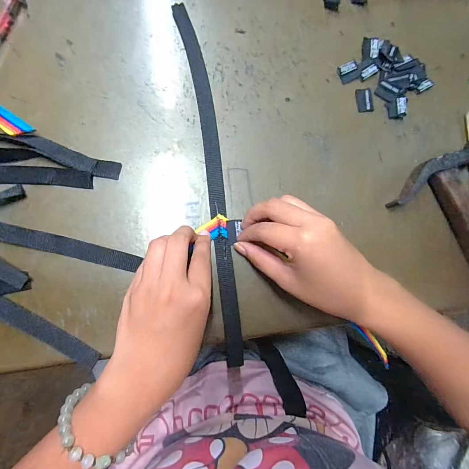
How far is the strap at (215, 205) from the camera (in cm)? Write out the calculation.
Edges: (181, 2), (240, 366)
Actual size ≈ 37.1 cm
Size in the image = √((240 - 181)² + (366 - 2)²) = 369 px
Focal length ≈ 290 px
Depth = focal length · actual size / size in the image = 290 · 37.1 / 369 = 29.2 cm
